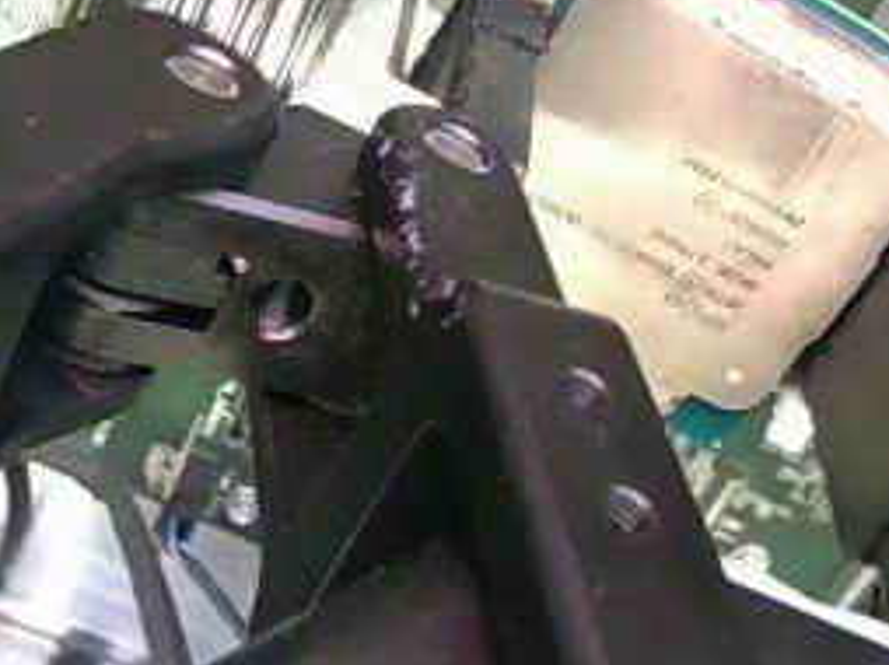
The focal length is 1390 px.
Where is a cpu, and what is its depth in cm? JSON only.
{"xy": [722, 194], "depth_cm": 14.7}
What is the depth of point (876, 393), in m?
0.143
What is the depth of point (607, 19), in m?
0.139
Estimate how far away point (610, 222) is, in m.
0.148
